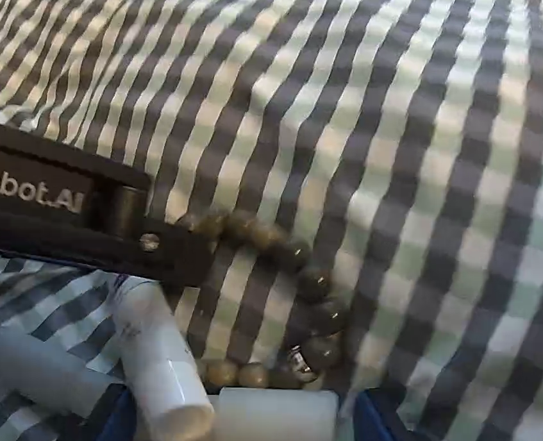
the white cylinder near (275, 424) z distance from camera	10.0 cm
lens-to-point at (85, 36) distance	19.8 cm
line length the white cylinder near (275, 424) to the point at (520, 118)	12.0 cm
